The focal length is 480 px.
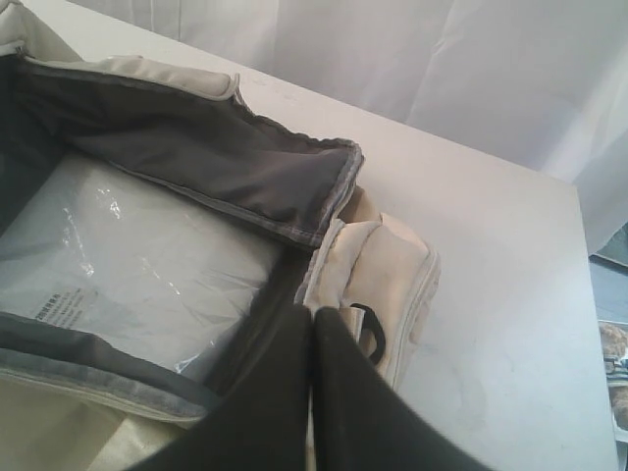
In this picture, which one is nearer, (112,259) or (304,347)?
(304,347)

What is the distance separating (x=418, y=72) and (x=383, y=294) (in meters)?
0.588

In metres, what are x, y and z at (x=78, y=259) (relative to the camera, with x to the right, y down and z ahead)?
(-0.194, 0.035, 0.403)

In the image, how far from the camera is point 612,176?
73.5cm

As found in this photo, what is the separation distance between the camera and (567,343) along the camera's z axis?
517mm

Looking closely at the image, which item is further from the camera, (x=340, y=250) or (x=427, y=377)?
(x=427, y=377)

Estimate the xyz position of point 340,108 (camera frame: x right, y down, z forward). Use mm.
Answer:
(40, -158, 703)

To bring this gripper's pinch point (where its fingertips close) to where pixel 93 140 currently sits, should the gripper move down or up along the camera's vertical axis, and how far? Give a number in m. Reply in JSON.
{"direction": "up", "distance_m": 0.100}

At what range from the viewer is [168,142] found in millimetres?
415

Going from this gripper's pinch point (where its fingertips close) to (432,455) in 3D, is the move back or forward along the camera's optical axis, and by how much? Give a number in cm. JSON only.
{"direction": "back", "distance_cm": 5.7}

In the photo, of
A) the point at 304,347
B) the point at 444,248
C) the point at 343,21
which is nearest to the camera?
the point at 304,347

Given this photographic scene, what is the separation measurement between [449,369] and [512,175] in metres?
0.339

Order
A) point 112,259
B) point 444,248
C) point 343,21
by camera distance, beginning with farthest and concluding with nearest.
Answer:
point 343,21 > point 444,248 > point 112,259

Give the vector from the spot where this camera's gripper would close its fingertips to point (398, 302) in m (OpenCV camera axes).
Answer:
(0.037, 0.005, 0.088)

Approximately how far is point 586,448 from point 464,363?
4.95 inches

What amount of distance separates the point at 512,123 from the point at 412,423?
0.764 m

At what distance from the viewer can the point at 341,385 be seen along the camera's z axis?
8.2 centimetres

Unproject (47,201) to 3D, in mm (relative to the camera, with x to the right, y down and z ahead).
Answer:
(-238, -14, 437)

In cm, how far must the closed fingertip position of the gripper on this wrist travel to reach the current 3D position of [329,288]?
7.7

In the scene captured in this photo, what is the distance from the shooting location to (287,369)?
3.39 inches

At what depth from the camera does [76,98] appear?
40.5 cm

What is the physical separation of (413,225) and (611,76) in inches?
14.20

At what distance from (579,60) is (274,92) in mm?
420

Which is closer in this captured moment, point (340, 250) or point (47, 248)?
point (340, 250)

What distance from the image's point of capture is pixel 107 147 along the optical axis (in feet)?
1.419

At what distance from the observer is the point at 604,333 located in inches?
48.13

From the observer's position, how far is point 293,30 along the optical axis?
732 millimetres
